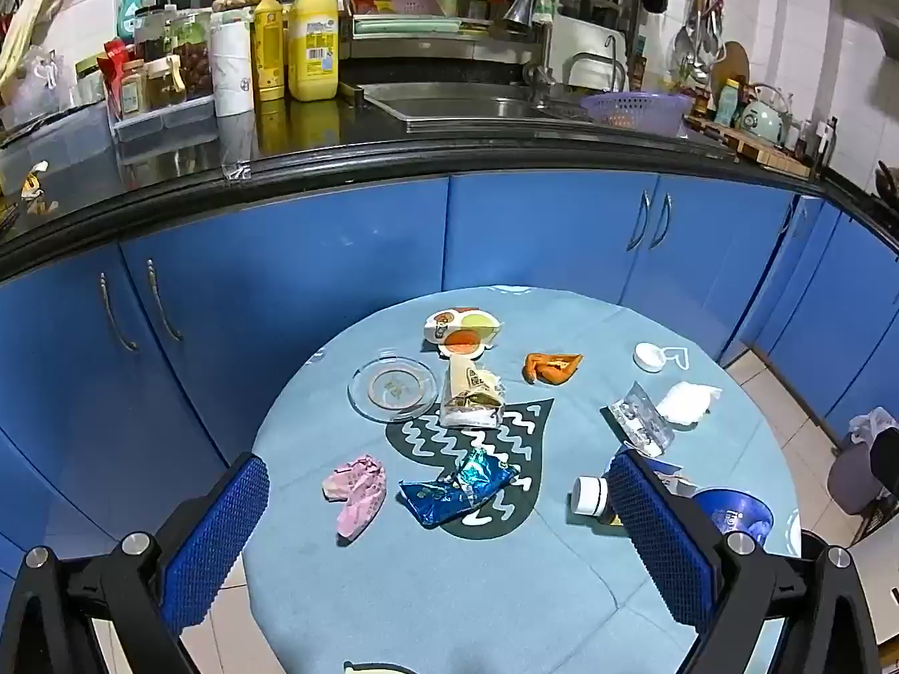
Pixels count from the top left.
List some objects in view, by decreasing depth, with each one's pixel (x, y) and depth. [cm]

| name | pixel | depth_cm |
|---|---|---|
| purple plastic basket | [654, 113] | 66.7 |
| orange and white container | [467, 332] | 42.8 |
| clear glass plate | [388, 388] | 39.9 |
| crumpled white tissue | [685, 403] | 36.6 |
| blue foil wrapper | [480, 475] | 31.4 |
| pink cloth | [360, 483] | 29.1 |
| blue bowl | [730, 510] | 22.4 |

